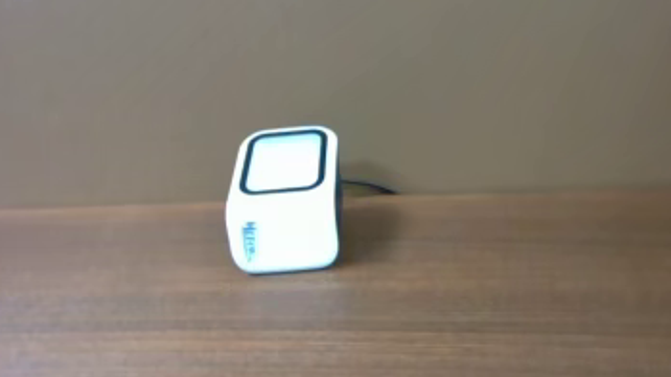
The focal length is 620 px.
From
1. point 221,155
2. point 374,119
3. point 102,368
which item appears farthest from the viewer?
point 221,155

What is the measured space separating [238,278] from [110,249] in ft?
0.521

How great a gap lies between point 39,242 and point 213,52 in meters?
0.256

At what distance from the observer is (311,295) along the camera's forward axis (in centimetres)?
48.9

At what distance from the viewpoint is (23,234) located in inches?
26.96

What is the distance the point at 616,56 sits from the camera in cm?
53.8

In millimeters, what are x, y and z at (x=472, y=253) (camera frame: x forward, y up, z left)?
(511, -55, -115)

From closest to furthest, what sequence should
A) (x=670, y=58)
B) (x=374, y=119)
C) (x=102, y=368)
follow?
1. (x=102, y=368)
2. (x=670, y=58)
3. (x=374, y=119)

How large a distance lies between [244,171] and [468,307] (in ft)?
0.754

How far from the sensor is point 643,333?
383mm

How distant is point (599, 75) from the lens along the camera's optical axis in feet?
1.801

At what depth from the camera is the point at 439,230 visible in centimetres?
55.6

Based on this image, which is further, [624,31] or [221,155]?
[221,155]

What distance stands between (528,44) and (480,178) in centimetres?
14.0

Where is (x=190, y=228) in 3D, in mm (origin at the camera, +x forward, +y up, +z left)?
(636, -40, 139)

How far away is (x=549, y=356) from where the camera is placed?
377 mm

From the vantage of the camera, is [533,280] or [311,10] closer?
[533,280]

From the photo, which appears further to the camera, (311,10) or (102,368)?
(311,10)

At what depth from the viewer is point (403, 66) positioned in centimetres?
58.9

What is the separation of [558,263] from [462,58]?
0.213 metres

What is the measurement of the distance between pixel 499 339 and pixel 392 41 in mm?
304

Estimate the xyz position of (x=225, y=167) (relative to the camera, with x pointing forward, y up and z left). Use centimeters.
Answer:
(67.6, 2.2, 11.2)

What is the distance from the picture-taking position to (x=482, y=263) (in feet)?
1.626
